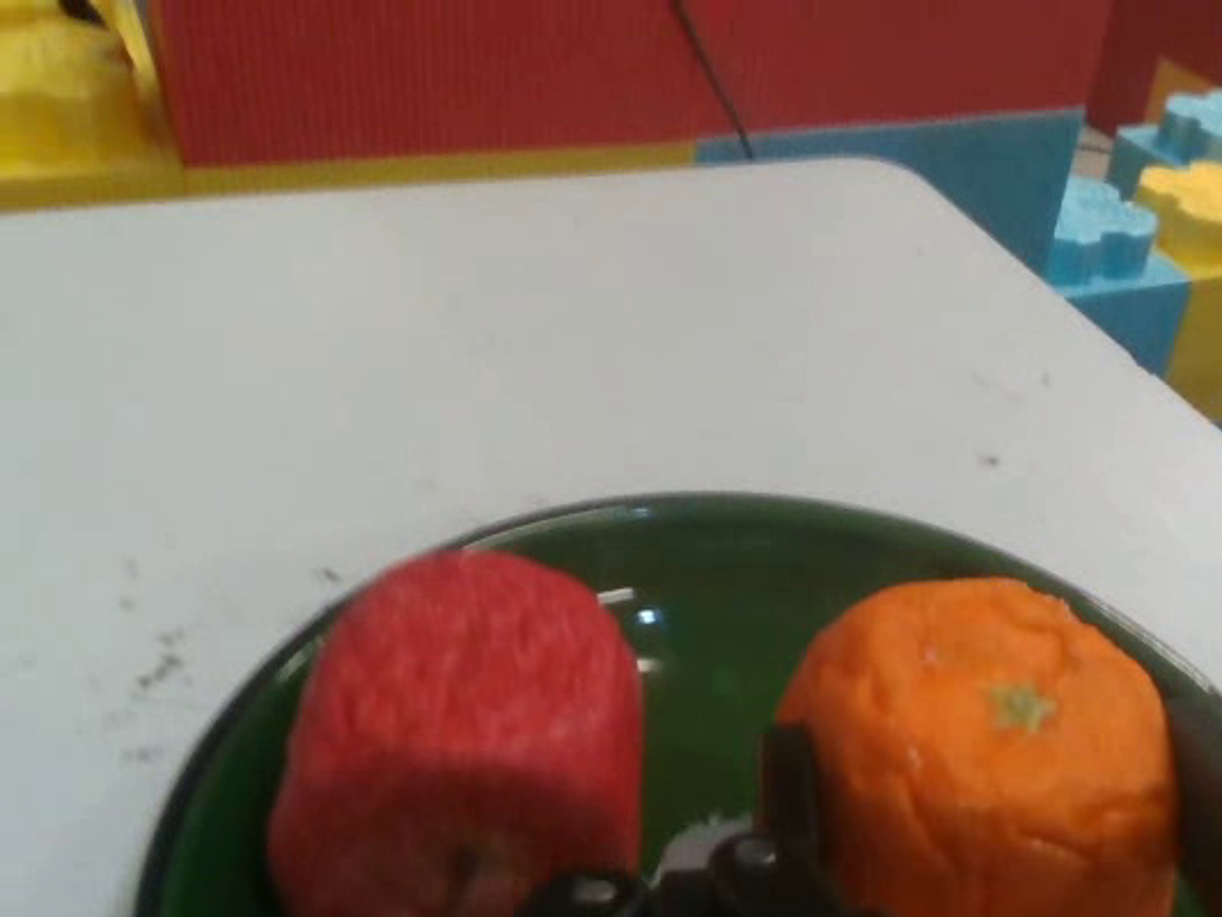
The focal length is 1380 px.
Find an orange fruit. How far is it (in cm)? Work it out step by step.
Location: (984, 769)
Edges: (827, 797), (1175, 784)
Size in pixels = √((1175 - 827)² + (797 - 784)²) = 348 px
Real size ≈ 4.3 cm
Depth = focal length · real size / size in pixels = 1380 · 4.3 / 348 = 17.1 cm
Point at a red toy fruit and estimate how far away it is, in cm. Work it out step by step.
Location: (459, 746)
Edges: (293, 723), (639, 807)
Size in pixels = √((639 - 293)² + (807 - 723)²) = 356 px
Real size ≈ 6.4 cm
Depth = focal length · real size / size in pixels = 1380 · 6.4 / 356 = 24.8 cm
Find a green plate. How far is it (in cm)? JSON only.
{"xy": [711, 585], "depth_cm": 34.7}
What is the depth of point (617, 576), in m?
0.340
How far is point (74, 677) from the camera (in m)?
0.323
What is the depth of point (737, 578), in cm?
34.8
